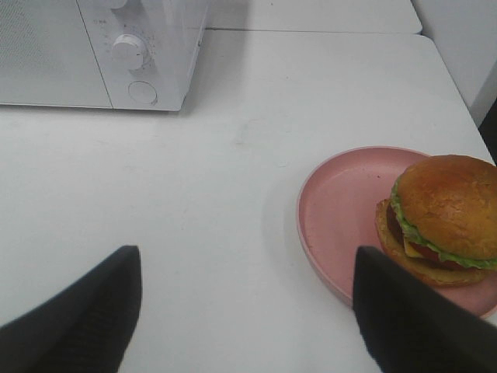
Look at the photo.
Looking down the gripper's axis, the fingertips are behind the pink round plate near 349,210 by 10.8 inches.
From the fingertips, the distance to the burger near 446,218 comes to 9.9 inches.
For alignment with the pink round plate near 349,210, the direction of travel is right.
